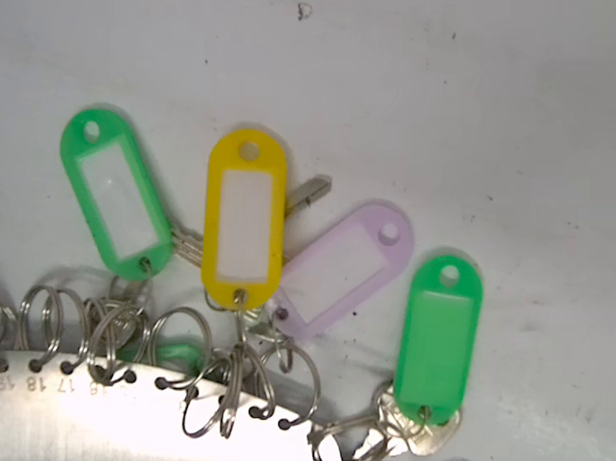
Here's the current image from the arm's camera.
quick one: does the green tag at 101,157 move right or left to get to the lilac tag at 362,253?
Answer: right
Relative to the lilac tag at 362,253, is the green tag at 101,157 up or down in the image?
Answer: up
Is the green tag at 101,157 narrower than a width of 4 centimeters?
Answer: yes
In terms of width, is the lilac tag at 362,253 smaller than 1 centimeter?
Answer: no
